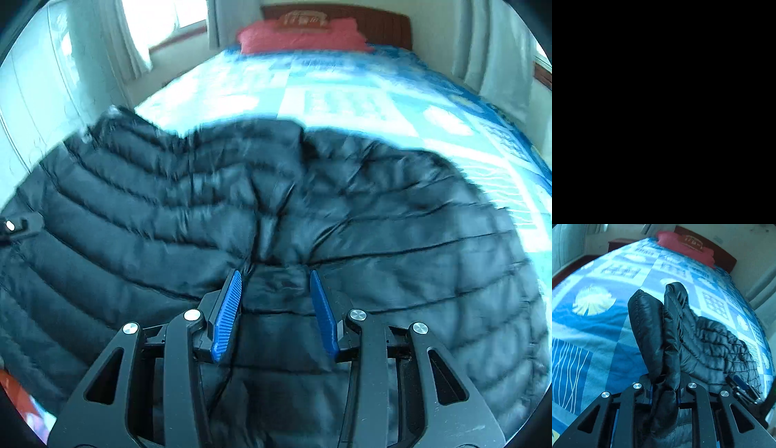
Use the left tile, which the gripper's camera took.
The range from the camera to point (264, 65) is 66.4 centimetres.
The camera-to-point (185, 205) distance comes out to 18.0 centimetres.
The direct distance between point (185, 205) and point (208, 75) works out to 80.5 centimetres.
